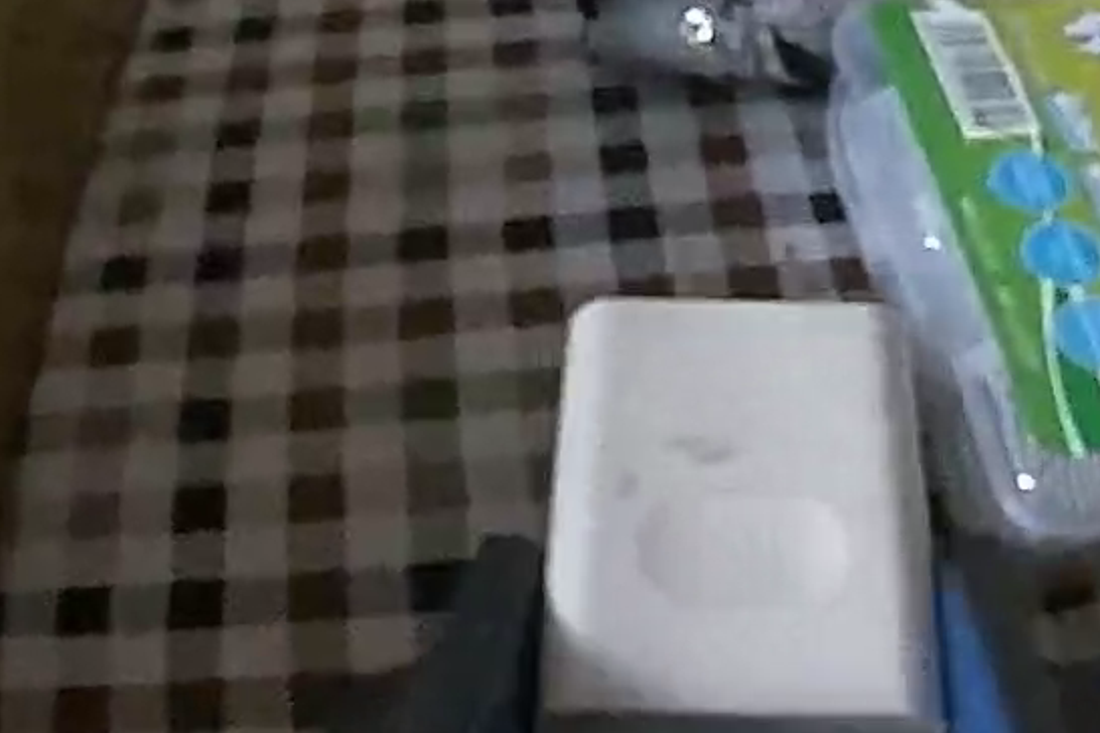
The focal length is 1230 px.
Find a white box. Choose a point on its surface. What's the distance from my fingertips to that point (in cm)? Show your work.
Where the fingertips would meet: pixel (732, 580), depth ~ 13.1 cm
White box: pixel (742, 625), depth ~ 10.4 cm
Forward = object depth - fingertip depth = 10.4 - 13.1 = -2.7 cm
Right of the fingertips ~ 0.1 cm
Down from the fingertips ~ -0.3 cm
Distance = sqrt(forward**2 + right**2 + down**2) = sqrt((-2.7)**2 + 0.1**2 + (-0.3)**2) = 2.7 cm
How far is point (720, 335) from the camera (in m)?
0.126
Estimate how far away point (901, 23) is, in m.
0.152
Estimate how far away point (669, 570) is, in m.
0.107
